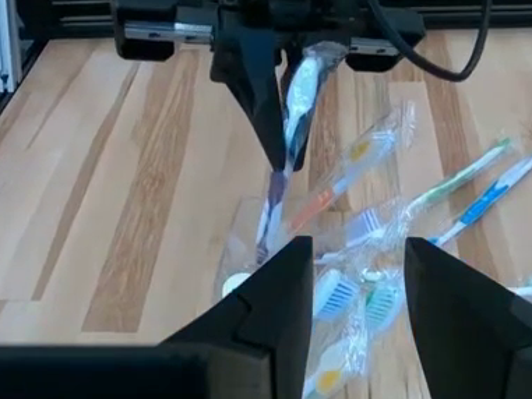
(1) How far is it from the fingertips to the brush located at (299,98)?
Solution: 152mm.
